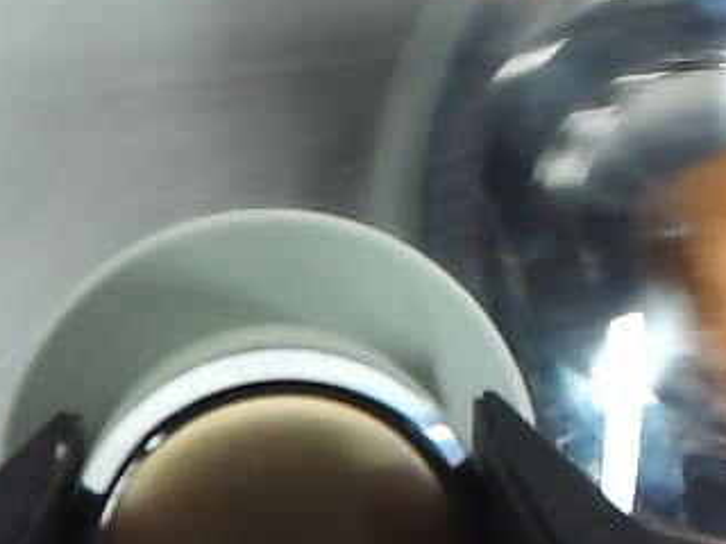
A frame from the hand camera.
Depth difference? the point at (x=198, y=116) vs. the point at (x=169, y=468).
approx. 299 millimetres

So how far away from us is the point at (x=550, y=454) in this picture?
approx. 112 millimetres

How far off is the point at (x=198, y=116) from the point at (x=604, y=474)?
approx. 203 millimetres

The point at (x=366, y=354) or the point at (x=604, y=474): which one is nearer the camera?
the point at (x=366, y=354)

